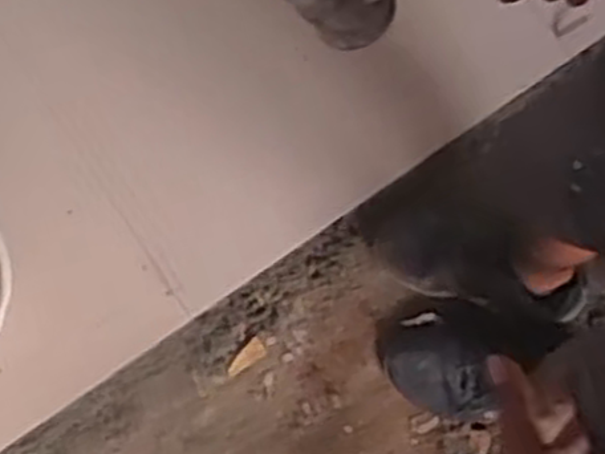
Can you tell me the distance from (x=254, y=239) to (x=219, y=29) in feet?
0.93

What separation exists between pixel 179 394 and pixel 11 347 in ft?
0.72

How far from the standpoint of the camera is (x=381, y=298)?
4.260 feet

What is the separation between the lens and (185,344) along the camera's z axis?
49.81 inches

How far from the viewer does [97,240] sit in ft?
4.12

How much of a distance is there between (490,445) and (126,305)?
0.48m

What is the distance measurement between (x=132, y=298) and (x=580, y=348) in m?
0.59

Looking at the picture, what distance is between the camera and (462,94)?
131.8 cm

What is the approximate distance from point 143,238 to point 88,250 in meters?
0.07

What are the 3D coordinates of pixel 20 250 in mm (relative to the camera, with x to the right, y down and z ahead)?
(-353, 30, 1242)

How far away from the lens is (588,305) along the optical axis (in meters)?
1.30

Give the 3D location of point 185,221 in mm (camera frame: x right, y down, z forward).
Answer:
(-149, -7, 1272)

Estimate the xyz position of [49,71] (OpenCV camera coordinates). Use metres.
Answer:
(-0.330, -0.204, 1.287)

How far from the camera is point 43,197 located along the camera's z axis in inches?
49.68

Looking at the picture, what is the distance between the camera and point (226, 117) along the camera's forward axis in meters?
1.30

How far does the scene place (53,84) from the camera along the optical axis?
128.6 centimetres

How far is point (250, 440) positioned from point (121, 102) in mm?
460

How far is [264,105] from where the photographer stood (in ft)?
4.30
